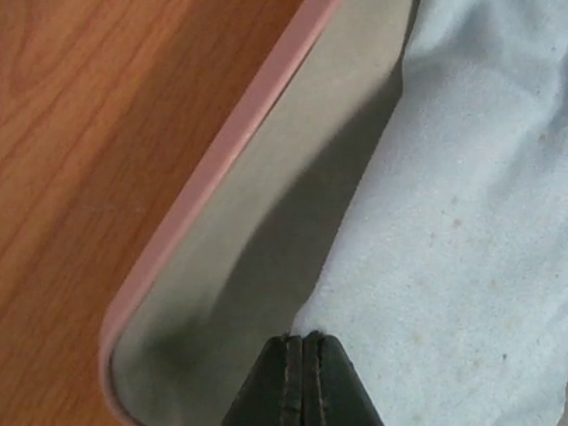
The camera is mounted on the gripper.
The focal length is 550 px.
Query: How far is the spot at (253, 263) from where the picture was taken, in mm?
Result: About 111 mm.
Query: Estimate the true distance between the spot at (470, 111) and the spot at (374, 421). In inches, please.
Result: About 3 in.
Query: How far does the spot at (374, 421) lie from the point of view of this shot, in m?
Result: About 0.07 m.
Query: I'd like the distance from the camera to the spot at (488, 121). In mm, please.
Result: About 109 mm.
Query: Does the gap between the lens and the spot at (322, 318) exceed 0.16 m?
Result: No.
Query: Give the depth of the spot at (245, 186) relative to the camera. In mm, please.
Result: About 102 mm.
